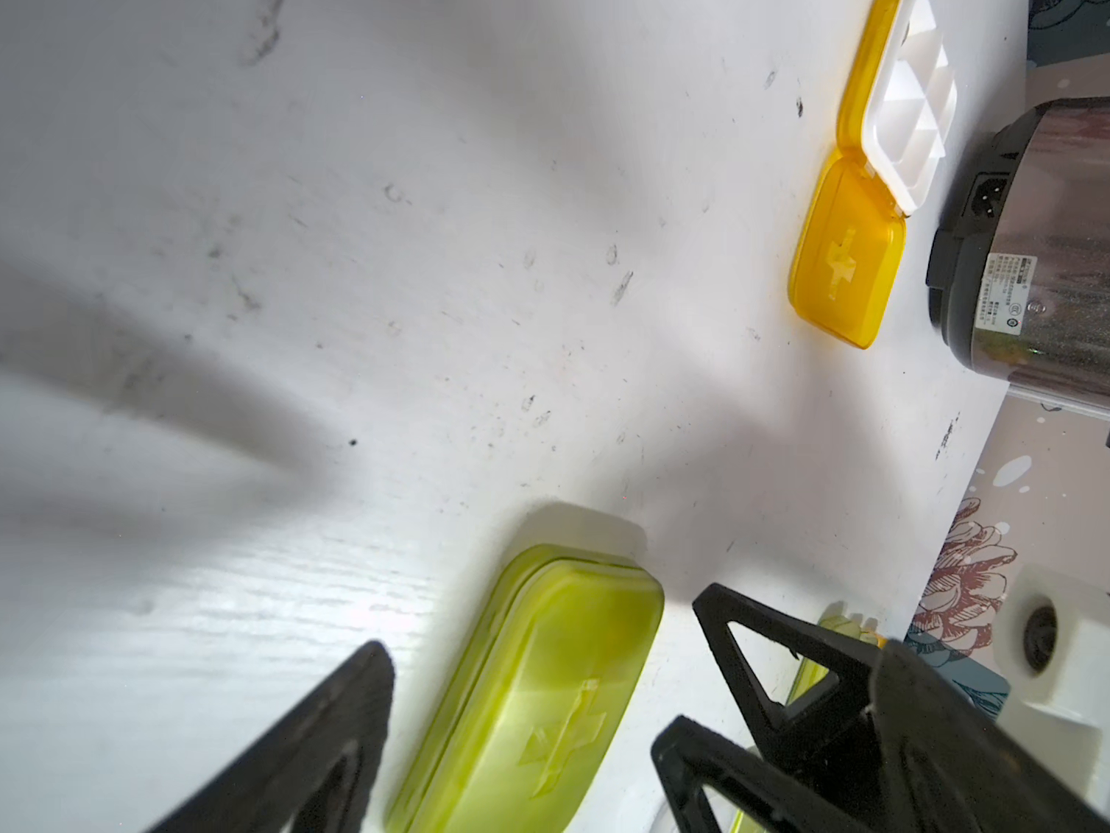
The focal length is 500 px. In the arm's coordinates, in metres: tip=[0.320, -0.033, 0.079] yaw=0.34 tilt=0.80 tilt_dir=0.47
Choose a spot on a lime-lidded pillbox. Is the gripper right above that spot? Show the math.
Lime-lidded pillbox: at (546, 675)
Where the gripper would land: (462, 513)
Gap right in the image: about 0.010 m
Gap up in the image: about -0.051 m
Image right, in the arm's axes = (cos(yaw), sin(yaw)) = (cos(0.34), sin(0.34)) = (0.943, 0.333)
Image up, in the arm's axes = (-sin(yaw), cos(yaw)) = (-0.333, 0.943)
Move = gap right * image right + gap up * image up = 0.010 * (0.943, 0.333) + (-0.051) * (-0.333, 0.943) = (0.026, -0.045) m
Target = tip + move = (0.320, -0.033) + (0.026, -0.045) = (0.346, -0.078) m
Distance to move = sqrt(0.026^2 + (-0.045)^2) = 0.052 m
Lined up (within 0.02 m)? 0.052 >= 0.02, so no
